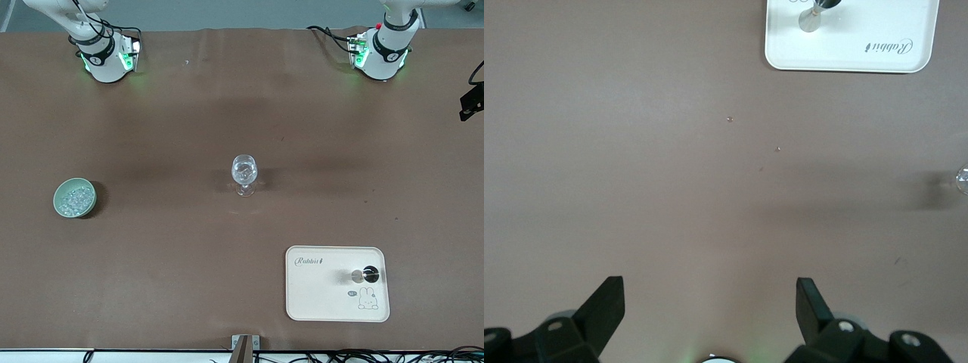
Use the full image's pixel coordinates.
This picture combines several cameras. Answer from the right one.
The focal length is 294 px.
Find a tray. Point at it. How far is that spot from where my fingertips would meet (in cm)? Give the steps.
Where the fingertips would meet: pixel (709, 295), depth ≈ 16.4 cm
Tray: pixel (846, 58), depth ≈ 55.4 cm
Forward = object depth − fingertip depth = 55.4 − 16.4 = 39.0 cm
Right of the fingertips ≈ 23.5 cm
Down from the fingertips ≈ -30.4 cm
Distance = √(forward² + right² + down²) = √(39.0² + 23.5² + (-30.4)²) = 54.7 cm
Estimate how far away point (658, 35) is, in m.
0.56
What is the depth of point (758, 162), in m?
0.60
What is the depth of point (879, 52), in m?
0.55
